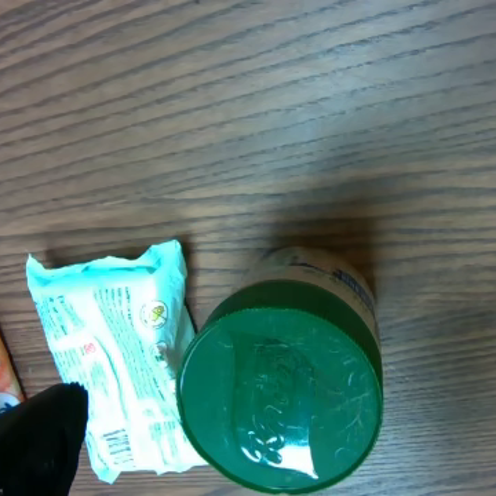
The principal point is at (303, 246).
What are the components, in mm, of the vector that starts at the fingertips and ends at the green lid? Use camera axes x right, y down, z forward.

(-6, 11, 38)

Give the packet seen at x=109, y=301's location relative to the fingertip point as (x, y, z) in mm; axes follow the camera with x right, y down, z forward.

(-86, -10, 104)

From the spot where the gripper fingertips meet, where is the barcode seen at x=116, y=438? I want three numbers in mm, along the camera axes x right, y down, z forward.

(-95, 63, 131)

